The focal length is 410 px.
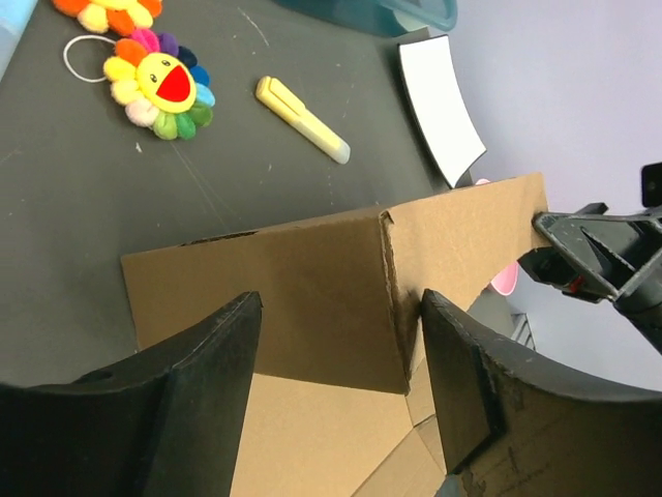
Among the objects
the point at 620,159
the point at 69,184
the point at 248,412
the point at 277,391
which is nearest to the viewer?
the point at 69,184

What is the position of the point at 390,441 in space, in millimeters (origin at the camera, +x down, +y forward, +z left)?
(194, 406, -55)

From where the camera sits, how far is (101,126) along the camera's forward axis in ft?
0.806

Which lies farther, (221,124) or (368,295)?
(221,124)

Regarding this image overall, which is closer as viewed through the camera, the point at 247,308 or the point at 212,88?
the point at 247,308

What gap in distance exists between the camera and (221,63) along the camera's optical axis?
12.91 inches

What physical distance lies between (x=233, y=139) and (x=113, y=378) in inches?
10.95

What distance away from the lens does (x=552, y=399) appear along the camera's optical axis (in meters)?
0.057

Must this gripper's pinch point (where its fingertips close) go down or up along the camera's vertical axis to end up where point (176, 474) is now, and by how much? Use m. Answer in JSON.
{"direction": "down", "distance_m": 0.025}

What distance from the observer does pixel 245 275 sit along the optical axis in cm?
16.7

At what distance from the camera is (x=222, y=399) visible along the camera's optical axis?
0.107 m

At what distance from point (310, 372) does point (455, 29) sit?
75.7 cm

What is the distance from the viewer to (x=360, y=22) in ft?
1.568

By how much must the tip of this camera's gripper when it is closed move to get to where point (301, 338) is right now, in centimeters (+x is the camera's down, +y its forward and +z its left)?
(1.5, 0.4, 1.4)

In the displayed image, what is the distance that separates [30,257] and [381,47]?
0.490m

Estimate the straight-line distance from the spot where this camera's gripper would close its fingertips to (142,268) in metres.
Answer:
0.131

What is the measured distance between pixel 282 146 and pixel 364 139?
5.52 inches

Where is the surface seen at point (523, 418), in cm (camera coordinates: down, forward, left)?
(2.8, 6.6, -3.1)

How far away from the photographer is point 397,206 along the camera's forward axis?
0.443 feet

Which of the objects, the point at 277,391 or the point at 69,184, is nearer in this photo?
the point at 69,184

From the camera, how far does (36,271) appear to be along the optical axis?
0.208 metres

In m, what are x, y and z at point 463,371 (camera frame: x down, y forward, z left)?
(0.030, 0.098, -0.031)

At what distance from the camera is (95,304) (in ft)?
0.741

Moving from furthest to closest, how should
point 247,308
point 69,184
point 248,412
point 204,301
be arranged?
point 248,412 > point 69,184 > point 204,301 > point 247,308

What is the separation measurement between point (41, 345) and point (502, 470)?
0.730 feet

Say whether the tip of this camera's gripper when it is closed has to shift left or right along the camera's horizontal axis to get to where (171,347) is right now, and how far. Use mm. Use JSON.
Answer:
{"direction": "left", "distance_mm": 39}

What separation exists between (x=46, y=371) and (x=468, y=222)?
0.739 feet
